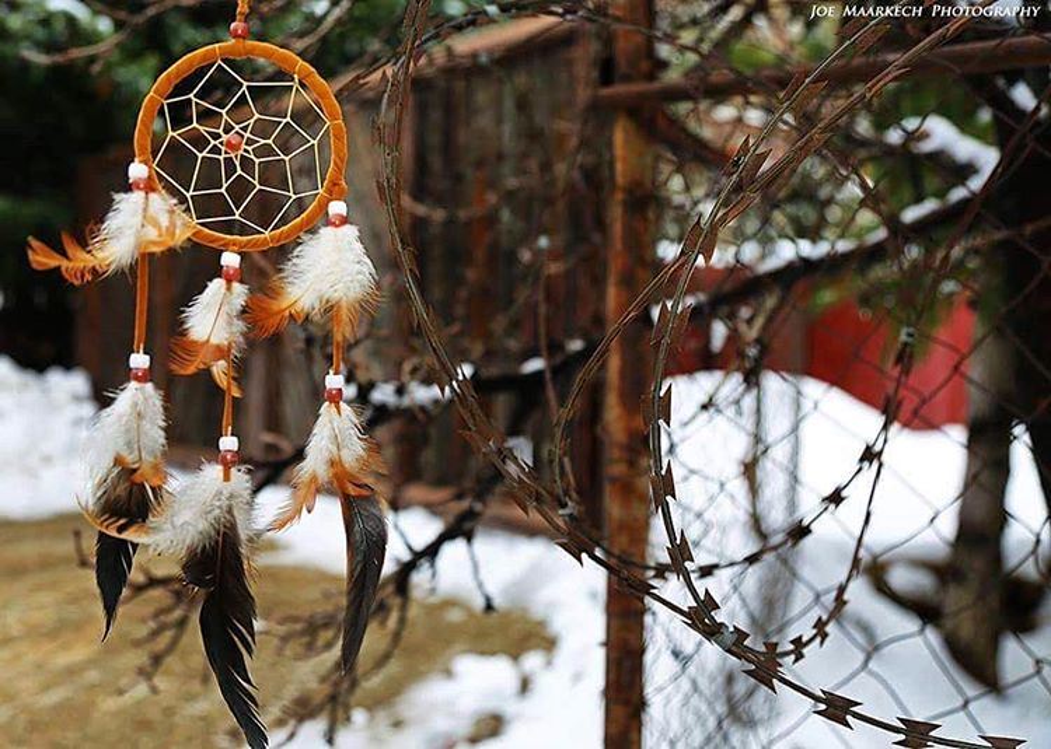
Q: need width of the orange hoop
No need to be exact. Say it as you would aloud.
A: nine centimetres
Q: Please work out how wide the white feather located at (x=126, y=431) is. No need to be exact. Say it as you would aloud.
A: three centimetres
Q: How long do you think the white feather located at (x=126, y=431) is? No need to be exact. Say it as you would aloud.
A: five centimetres
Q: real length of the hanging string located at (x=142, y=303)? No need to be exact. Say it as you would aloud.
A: four centimetres
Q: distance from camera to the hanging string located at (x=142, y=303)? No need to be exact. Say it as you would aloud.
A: sixty-seven centimetres
